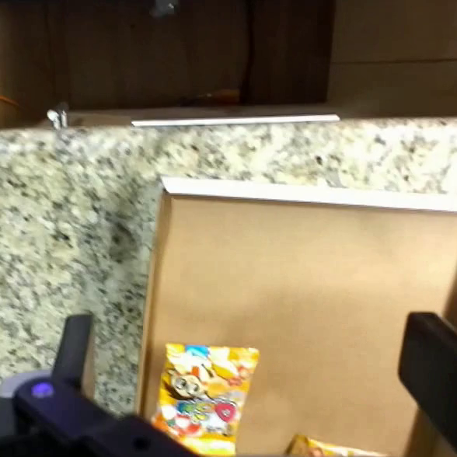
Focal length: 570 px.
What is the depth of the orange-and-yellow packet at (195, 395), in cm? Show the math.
Real size ≈ 8.1 cm
Opposite edges: (160, 389), (243, 404)
Apparent size = √((243 − 160)² + (404 − 389)²) = 84 px
Depth = focal length × real size / apparent size = 570 × 8.1 / 84 = 55.0 cm
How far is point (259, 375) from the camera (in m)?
0.555
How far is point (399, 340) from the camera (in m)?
0.553
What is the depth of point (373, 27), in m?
1.014
